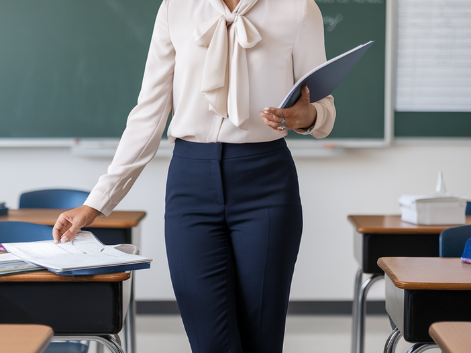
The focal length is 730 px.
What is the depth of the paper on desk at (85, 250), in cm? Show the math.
Opposite edges: (5, 250), (137, 250)
Physical size ≈ 32.2 cm
Size in pixels = 137 − 5 = 132 px
Depth = focal length × physical size ÷ size in pixels = 730 × 32.2 ÷ 132 = 178.1 cm
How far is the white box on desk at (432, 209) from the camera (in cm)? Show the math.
Opposite edges: (400, 209), (465, 209)
Physical size ≈ 25.0 cm
Size in pixels = 465 − 400 = 65 px
Depth = focal length × physical size ÷ size in pixels = 730 × 25.0 ÷ 65 = 280.8 cm
